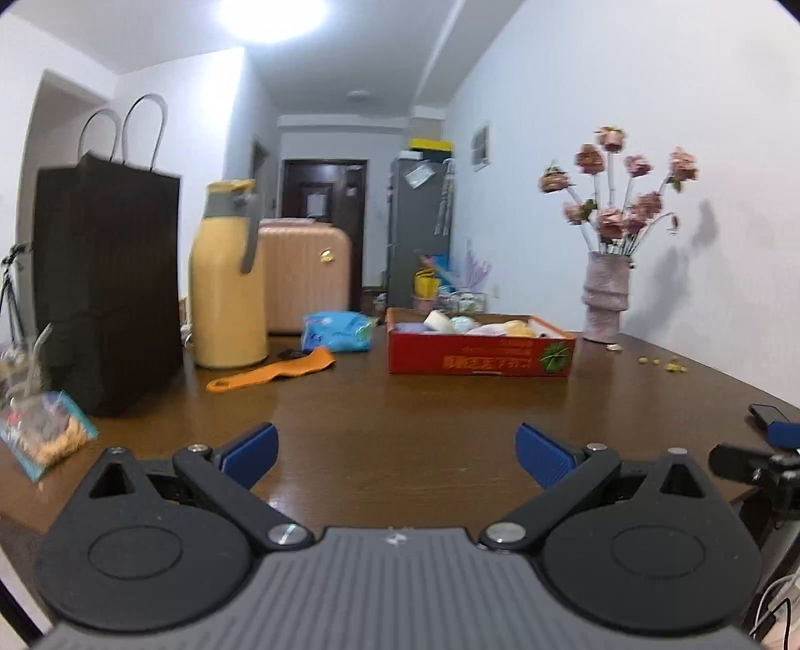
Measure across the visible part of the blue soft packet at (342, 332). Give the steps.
True size ≈ 13.1 cm
Endpoints: (303, 332), (372, 332)
Apparent size = 372 − 303 = 69 px
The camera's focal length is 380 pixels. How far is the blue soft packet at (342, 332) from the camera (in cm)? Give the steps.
Depth = focal length × true size ÷ apparent size = 380 × 13.1 ÷ 69 = 72.1 cm
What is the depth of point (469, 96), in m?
2.65
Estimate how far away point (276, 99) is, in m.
3.58
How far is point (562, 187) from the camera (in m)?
0.71
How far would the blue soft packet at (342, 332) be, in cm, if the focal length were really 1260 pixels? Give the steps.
Depth = focal length × true size ÷ apparent size = 1260 × 13.1 ÷ 69 = 239.2 cm
